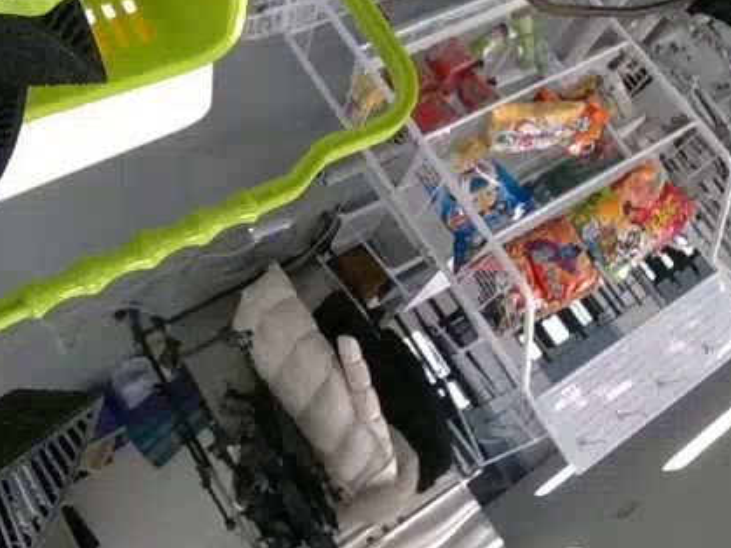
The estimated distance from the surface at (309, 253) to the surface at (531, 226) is 94.0 in.
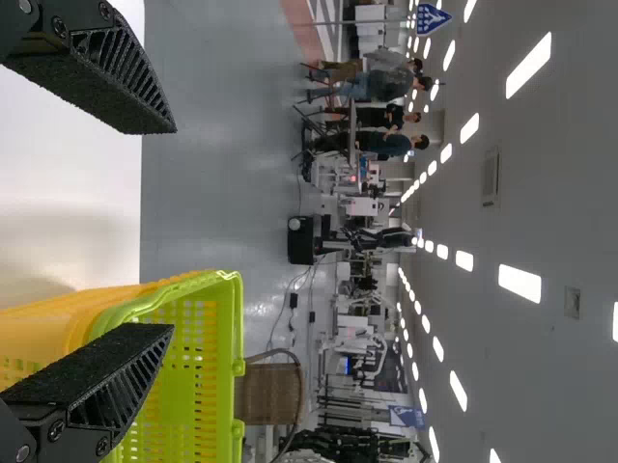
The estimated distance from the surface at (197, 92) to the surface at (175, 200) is 29.6 in.
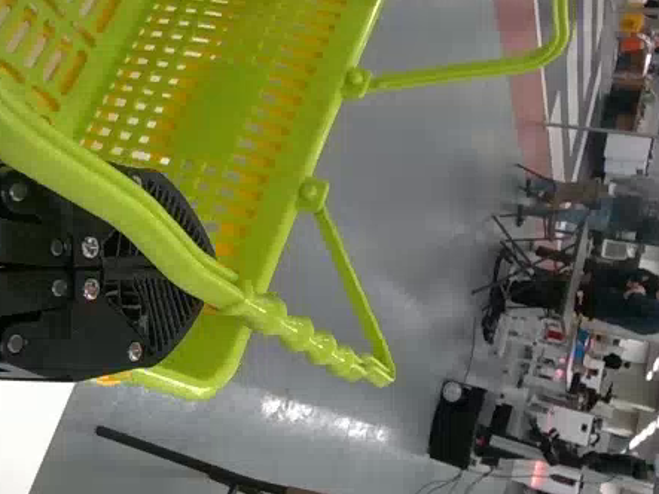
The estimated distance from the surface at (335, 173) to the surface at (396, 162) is 23.8 in.
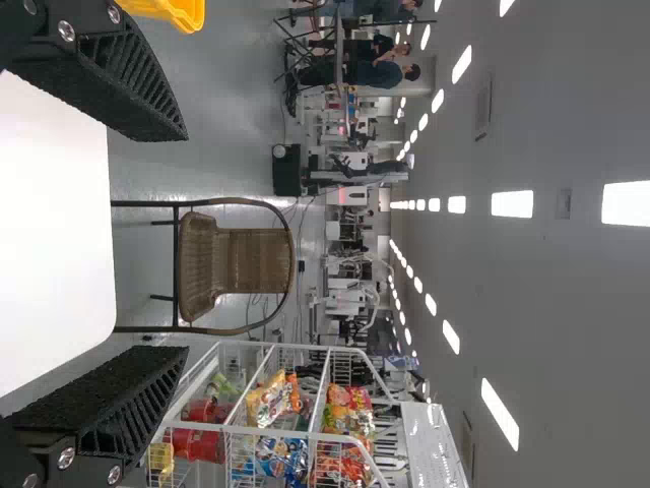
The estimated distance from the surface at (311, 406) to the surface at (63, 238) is 62.1 in.
